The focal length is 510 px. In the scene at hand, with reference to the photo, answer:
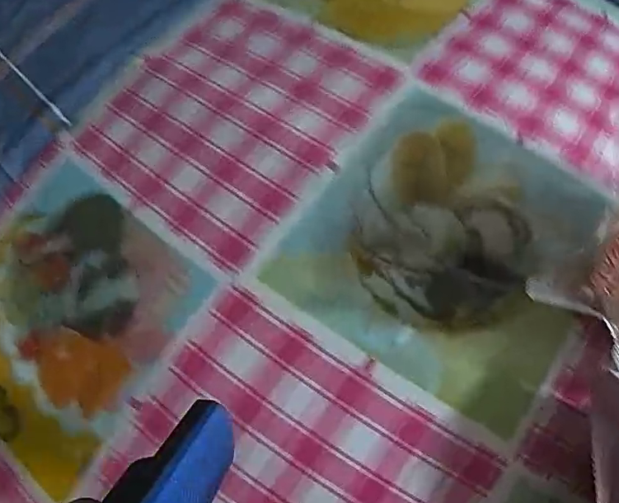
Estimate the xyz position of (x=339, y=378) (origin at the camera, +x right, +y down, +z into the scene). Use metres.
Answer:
(0.010, 0.046, 0.180)

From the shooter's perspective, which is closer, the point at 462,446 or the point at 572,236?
the point at 462,446

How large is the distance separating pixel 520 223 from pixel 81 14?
0.301 m

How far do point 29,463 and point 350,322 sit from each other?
0.496 ft

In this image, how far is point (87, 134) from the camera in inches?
9.54

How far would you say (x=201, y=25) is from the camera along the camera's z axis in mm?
266

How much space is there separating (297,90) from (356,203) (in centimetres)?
7.0

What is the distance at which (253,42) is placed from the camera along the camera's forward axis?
25.5 centimetres

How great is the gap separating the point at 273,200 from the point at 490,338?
10.4cm

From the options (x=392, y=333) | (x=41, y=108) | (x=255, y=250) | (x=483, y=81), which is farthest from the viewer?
(x=41, y=108)

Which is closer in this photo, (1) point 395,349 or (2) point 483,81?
(1) point 395,349

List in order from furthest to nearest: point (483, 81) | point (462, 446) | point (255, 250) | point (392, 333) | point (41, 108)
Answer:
point (41, 108) → point (483, 81) → point (255, 250) → point (392, 333) → point (462, 446)

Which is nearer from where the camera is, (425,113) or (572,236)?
(572,236)

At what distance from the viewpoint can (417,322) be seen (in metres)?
0.185

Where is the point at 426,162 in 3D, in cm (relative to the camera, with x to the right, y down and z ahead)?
(5.0, -3.9, 21.3)

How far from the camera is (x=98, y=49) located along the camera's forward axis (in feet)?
0.885

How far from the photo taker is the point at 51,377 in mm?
192

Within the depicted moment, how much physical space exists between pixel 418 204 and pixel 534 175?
0.055 meters

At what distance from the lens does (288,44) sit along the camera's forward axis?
0.251 meters

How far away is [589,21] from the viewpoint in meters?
0.244

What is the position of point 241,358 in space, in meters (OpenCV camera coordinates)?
(-0.026, 0.039, 0.187)

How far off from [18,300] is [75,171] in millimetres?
68

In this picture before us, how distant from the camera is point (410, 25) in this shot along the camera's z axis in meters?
0.250
